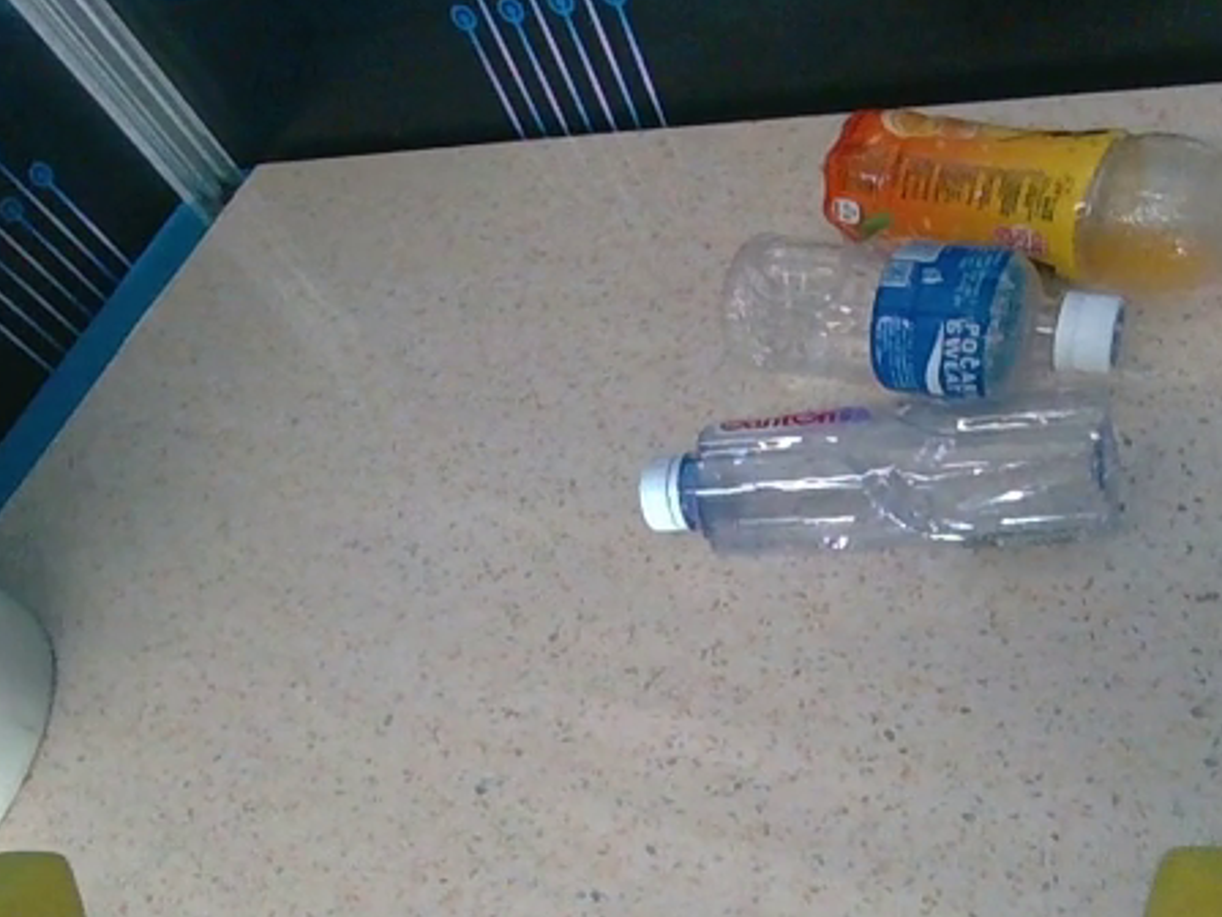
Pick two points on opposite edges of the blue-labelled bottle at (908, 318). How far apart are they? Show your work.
Real span ≈ 15.8 cm
Opposite edges: (725, 305), (1120, 334)
Span in pixels = √((1120 - 725)² + (334 - 305)²) = 396 px
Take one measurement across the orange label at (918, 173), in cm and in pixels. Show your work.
Real span ≈ 11.6 cm
Opposite edges: (828, 157), (1081, 202)
Span in pixels = √((1081 - 828)² + (202 - 157)²) = 257 px
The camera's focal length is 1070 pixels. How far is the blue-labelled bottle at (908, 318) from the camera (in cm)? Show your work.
Distance from the camera = focal length · real span / span in pixels = 1070 · 15.8 / 396 = 42.7 cm
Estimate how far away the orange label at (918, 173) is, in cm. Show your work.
Distance from the camera = focal length · real span / span in pixels = 1070 · 11.6 / 257 = 48.3 cm
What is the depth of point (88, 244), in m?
0.83
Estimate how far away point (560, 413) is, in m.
0.55
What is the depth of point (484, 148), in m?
0.74
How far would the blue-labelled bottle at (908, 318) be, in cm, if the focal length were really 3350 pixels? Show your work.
Distance from the camera = focal length · real span / span in pixels = 3350 · 15.8 / 396 = 133.7 cm
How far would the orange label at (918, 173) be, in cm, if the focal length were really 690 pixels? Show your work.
Distance from the camera = focal length · real span / span in pixels = 690 · 11.6 / 257 = 31.1 cm
